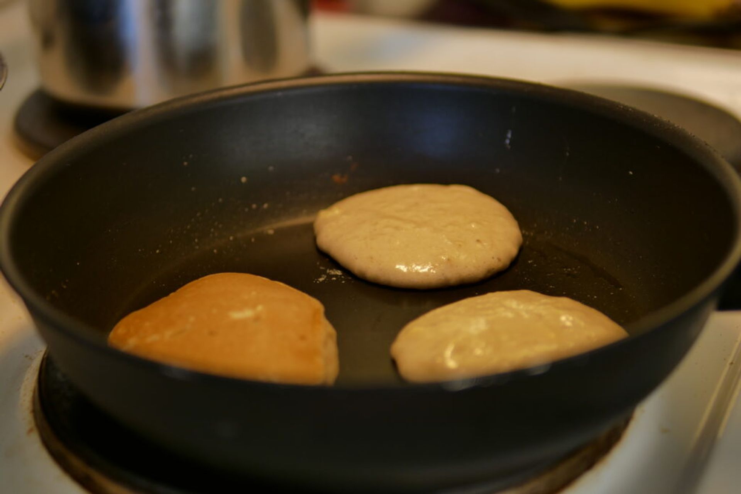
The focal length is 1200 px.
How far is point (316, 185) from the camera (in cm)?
55.1
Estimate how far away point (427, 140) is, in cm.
55.2
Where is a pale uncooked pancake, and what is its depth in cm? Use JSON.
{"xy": [498, 336], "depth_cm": 44.4}
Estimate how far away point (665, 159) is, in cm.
47.9
